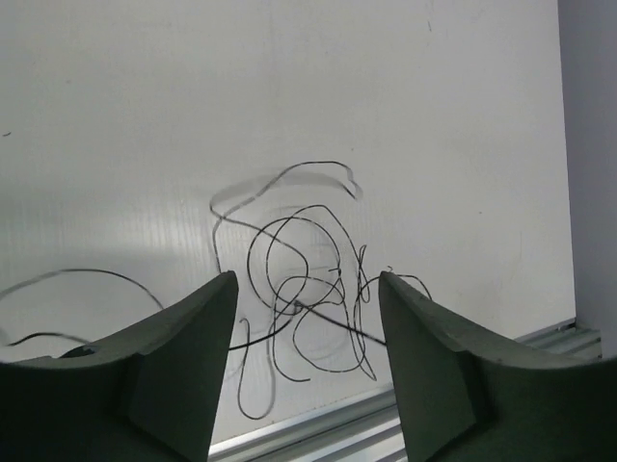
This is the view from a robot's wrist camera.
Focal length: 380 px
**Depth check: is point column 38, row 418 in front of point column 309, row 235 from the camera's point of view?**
Yep

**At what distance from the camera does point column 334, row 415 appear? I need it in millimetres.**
385

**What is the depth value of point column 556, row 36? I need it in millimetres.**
591

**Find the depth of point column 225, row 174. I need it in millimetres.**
336

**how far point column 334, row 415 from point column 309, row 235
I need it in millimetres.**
186

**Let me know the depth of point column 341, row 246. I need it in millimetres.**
391

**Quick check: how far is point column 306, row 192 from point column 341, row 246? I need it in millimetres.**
68

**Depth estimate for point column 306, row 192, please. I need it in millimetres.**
373

